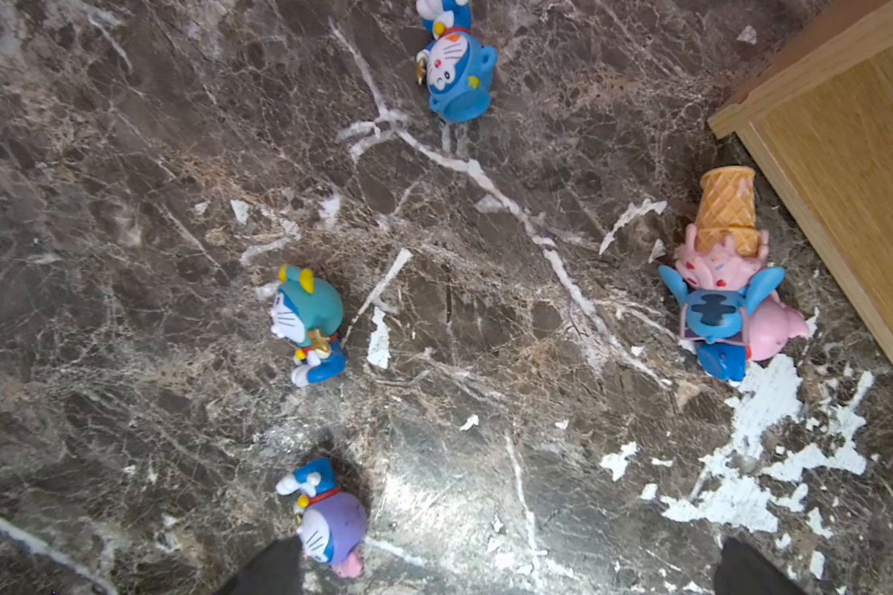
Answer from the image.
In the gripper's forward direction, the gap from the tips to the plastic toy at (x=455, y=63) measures 144 millimetres.
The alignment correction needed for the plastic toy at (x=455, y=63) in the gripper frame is 22 millimetres left and 93 millimetres up.
